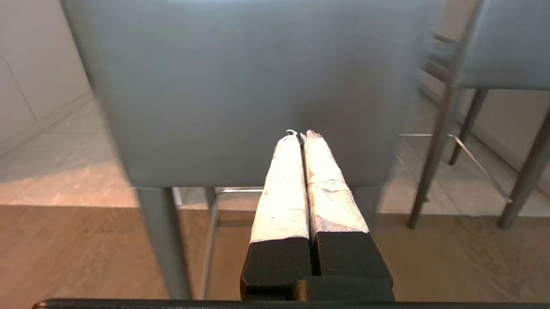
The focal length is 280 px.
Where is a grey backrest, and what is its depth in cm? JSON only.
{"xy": [216, 73], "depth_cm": 30.0}
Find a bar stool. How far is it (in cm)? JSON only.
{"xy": [499, 59], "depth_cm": 71.9}
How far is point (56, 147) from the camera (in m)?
1.49
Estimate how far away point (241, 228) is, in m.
1.03
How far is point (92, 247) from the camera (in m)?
0.95
